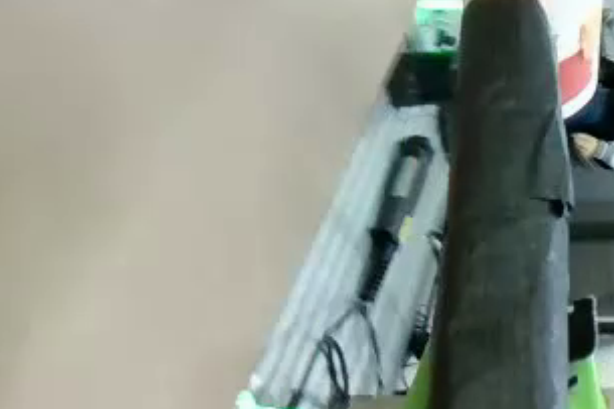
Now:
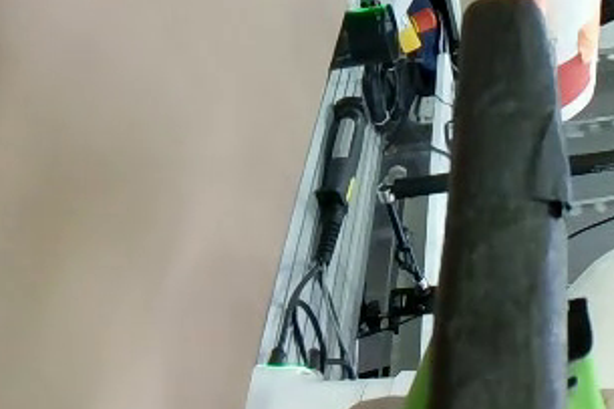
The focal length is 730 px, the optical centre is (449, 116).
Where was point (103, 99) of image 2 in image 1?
[71, 246]
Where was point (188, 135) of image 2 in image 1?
[163, 257]
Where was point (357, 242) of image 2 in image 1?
[411, 282]
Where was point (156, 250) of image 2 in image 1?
[119, 362]
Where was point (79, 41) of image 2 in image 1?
[47, 201]
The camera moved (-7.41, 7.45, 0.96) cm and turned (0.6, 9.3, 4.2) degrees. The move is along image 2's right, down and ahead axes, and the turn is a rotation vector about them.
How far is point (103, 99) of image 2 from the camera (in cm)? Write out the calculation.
Same point in image 1: (71, 246)
Lens distortion: too large to triangulate
Estimated depth ≈ 23.1 cm
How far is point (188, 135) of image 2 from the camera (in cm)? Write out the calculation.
Same point in image 1: (163, 257)
Lens distortion: too large to triangulate
Estimated depth ≈ 29.1 cm
